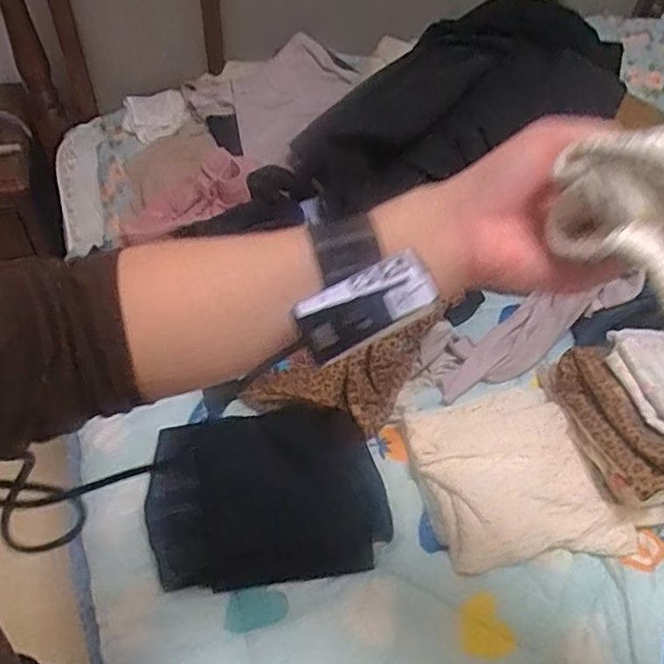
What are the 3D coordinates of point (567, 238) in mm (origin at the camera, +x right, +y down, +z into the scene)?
(117, -47, 312)

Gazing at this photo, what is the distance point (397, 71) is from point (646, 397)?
70.0cm

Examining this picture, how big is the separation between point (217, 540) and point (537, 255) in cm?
67.2

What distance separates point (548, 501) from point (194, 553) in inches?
19.58

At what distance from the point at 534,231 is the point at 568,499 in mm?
693

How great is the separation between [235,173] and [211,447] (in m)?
0.440

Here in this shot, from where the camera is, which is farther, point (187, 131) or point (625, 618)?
point (187, 131)

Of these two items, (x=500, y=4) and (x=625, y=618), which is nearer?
(x=625, y=618)

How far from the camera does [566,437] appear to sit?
967 mm

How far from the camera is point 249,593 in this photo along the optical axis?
82.8cm

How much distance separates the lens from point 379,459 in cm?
96.2

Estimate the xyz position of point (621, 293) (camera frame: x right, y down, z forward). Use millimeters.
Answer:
(477, -63, 1036)

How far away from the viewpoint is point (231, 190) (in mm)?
1035

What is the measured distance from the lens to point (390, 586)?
2.801ft

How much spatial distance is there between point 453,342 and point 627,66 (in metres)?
0.852

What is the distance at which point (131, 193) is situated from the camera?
1191mm

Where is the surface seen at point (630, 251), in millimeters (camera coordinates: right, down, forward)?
(130, -35, 275)

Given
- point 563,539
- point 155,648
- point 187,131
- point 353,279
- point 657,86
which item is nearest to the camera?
point 353,279

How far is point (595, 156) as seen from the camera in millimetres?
287

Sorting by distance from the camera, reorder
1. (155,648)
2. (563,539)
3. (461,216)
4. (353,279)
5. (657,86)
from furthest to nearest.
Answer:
(657,86) → (563,539) → (155,648) → (461,216) → (353,279)

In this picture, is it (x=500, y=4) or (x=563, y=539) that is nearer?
(x=563, y=539)

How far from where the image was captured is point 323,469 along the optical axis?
0.911 m

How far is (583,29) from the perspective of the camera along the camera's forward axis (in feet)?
3.819
